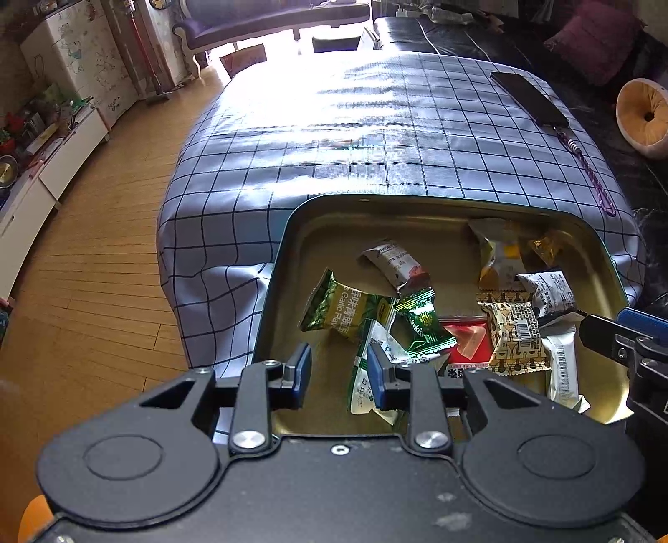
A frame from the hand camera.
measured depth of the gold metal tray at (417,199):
28 cm
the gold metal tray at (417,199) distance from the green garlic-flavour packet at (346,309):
13 cm
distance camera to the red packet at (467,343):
22 cm
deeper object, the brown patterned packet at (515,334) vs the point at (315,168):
The point at (315,168)
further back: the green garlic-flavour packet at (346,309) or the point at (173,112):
The point at (173,112)
